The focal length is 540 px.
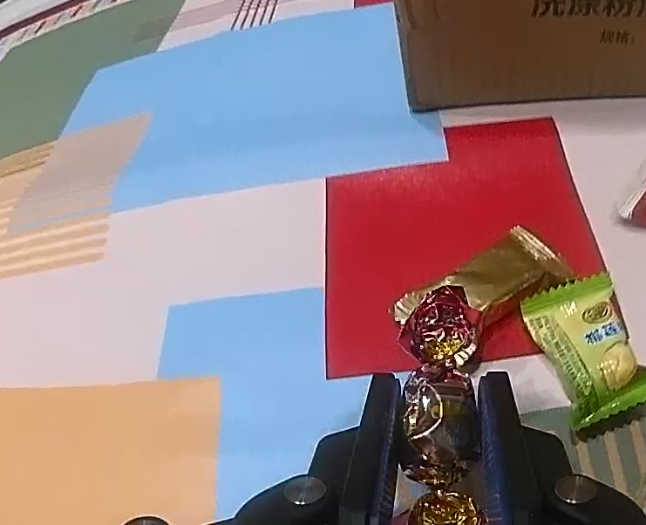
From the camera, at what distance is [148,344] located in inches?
7.49

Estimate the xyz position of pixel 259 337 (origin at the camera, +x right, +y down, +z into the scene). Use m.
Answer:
(-0.022, 0.025, 0.181)

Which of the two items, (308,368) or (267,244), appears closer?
(308,368)

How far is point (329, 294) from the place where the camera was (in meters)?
0.184

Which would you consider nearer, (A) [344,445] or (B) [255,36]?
(A) [344,445]

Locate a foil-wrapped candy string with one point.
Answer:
(438, 428)

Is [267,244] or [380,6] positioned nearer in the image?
[267,244]

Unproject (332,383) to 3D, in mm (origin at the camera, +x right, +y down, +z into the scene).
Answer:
(2, 37, 165)

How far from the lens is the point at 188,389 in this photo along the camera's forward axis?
0.574ft

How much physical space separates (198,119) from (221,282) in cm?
10.9

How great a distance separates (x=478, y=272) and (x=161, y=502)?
12.5 centimetres

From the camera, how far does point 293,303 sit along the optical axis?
185 mm

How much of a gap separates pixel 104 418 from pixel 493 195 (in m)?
0.165

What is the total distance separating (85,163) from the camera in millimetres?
271

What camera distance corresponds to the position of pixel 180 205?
0.752ft

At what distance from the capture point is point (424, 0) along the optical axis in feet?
0.596

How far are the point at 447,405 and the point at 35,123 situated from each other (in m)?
0.337

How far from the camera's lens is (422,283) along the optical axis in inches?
7.00
